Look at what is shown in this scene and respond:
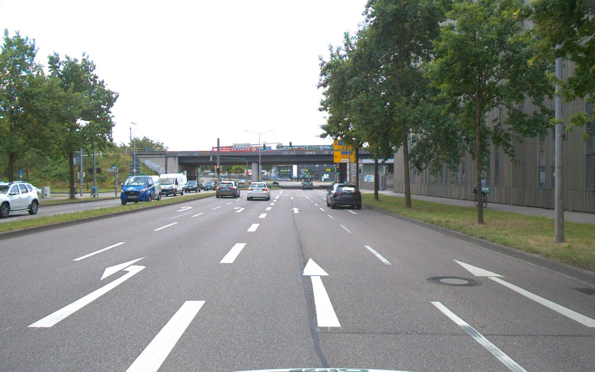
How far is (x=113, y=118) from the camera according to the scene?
46.5 m

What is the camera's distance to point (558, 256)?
9566 millimetres

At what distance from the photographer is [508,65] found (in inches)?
626

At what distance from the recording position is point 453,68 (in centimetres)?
1591

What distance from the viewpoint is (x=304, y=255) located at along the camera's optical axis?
10.5 metres

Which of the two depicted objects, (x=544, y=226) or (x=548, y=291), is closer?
(x=548, y=291)

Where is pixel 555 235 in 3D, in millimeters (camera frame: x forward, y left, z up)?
(12225, -6189, -1227)

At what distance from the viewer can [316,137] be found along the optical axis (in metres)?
44.8

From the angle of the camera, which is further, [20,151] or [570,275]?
[20,151]

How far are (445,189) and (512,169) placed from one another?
1256cm

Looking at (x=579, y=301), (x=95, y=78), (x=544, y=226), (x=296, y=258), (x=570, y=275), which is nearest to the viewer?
(x=579, y=301)

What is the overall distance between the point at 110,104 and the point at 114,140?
3.20m

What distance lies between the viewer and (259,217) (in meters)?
21.2

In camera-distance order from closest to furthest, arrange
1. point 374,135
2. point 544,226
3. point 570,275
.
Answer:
point 570,275 < point 544,226 < point 374,135

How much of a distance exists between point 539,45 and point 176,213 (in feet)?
59.3

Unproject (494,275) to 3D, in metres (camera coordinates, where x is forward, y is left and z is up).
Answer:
(8.42, -3.23, -1.48)

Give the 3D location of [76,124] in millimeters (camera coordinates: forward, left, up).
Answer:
(43586, 19673, 4823)

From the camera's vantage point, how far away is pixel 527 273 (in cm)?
871

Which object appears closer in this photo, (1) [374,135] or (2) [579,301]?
(2) [579,301]

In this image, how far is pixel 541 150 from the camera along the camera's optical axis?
2631 centimetres

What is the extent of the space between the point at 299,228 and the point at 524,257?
26.1 ft

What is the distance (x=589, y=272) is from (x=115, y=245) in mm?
9772

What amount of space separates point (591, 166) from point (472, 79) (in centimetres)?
917
